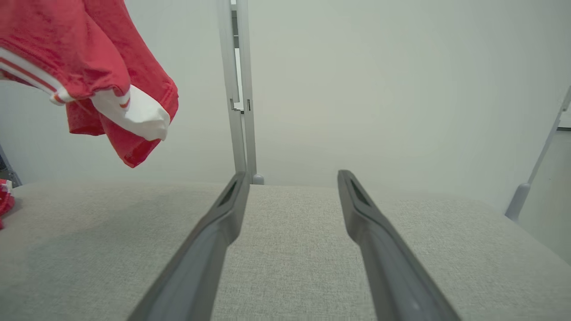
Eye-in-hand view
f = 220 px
Question: Identify whichever of the grey fabric cushion at column 285, row 241 and the garment at column 89, row 58 lies farther from the camera.
Answer: the grey fabric cushion

Question: Identify whichever of pixel column 273, row 254 and pixel column 252, row 227 lies farther from the camera.
Answer: pixel column 252, row 227

Question: Identify whichever of pixel column 62, row 238 and pixel column 341, row 83 lies farther from the camera.
Answer: pixel column 341, row 83

Question: Identify whichever of pixel column 126, row 188 and pixel column 204, row 75 lies farther from the camera.
Answer: pixel column 204, row 75

